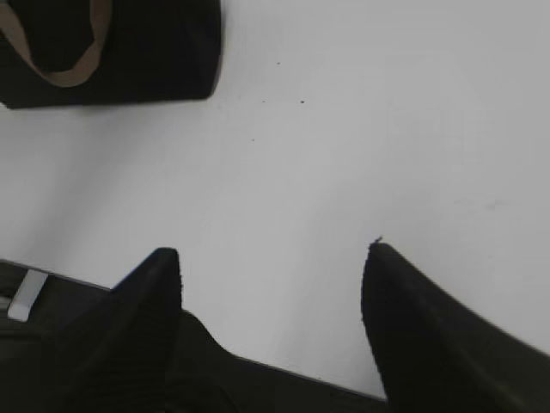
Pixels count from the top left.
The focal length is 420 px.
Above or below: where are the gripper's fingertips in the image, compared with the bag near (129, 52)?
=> below
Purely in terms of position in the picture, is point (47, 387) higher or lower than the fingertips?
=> lower
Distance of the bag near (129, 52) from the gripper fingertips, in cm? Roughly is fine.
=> 37 centimetres
